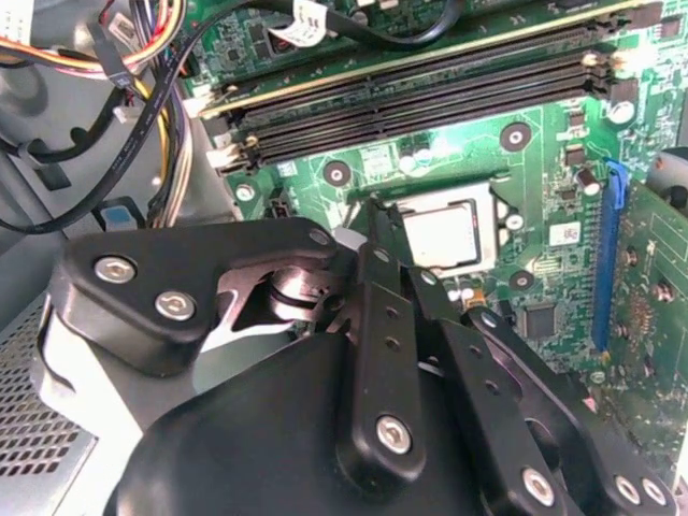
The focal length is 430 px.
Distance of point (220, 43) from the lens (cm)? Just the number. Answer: 16.2
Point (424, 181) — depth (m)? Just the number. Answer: 0.188
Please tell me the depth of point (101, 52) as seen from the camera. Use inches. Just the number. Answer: 4.9
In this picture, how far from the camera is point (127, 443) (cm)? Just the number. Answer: 6.6
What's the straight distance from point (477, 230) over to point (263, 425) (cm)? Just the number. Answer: 15.1
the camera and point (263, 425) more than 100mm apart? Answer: No.
